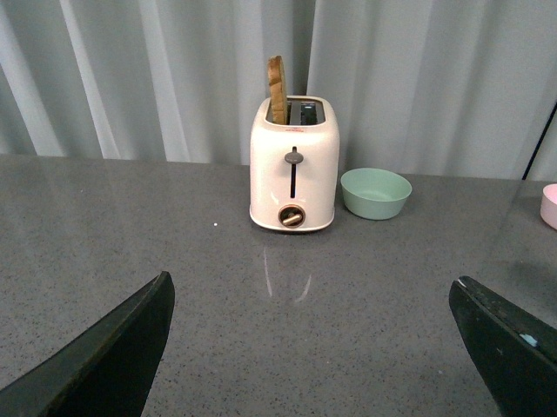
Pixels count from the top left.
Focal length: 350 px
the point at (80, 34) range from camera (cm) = 63
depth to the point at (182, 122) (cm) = 71
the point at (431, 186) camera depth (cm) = 71
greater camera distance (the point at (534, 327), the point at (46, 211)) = point at (46, 211)
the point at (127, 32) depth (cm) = 65
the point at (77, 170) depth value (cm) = 75
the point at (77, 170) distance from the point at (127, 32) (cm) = 31
